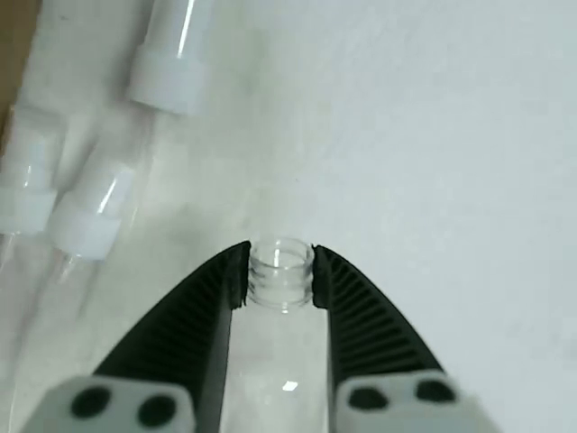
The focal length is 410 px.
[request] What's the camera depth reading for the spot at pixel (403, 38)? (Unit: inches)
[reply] The spot at pixel (403, 38) sits about 6.3 inches away.
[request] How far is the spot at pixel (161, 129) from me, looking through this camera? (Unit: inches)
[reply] Estimated at 6.1 inches.
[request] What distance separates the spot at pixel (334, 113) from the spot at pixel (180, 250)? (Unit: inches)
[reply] I'd say 3.3 inches.
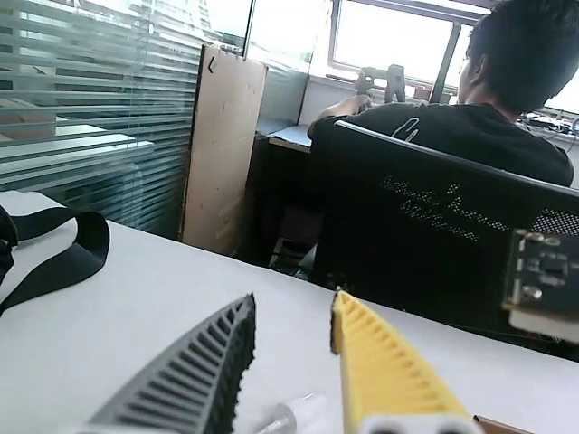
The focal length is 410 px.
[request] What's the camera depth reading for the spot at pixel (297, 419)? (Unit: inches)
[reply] The spot at pixel (297, 419) sits about 11.7 inches away.
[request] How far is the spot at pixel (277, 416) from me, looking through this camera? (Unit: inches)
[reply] Estimated at 11.8 inches.
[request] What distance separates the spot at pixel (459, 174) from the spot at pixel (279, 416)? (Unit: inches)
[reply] I'd say 15.7 inches.
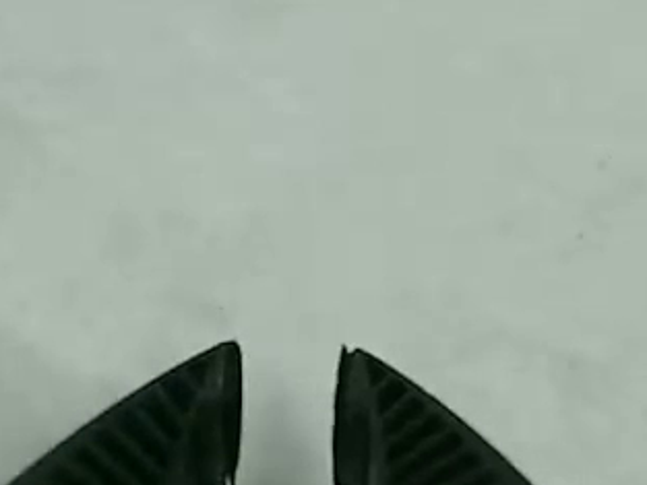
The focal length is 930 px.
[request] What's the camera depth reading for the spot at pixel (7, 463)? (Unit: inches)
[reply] The spot at pixel (7, 463) sits about 6.0 inches away.
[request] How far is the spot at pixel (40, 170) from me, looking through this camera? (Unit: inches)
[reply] Estimated at 6.3 inches.
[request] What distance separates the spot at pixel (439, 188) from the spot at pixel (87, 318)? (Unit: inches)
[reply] I'd say 2.5 inches.
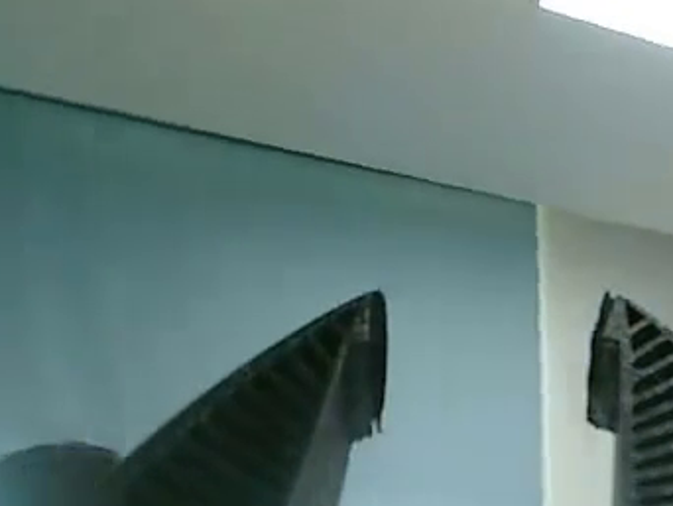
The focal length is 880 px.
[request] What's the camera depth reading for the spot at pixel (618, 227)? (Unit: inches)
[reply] The spot at pixel (618, 227) sits about 104.3 inches away.
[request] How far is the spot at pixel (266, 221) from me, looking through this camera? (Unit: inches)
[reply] Estimated at 93.1 inches.
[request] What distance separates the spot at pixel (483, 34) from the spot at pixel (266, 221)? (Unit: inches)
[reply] I'd say 30.2 inches.
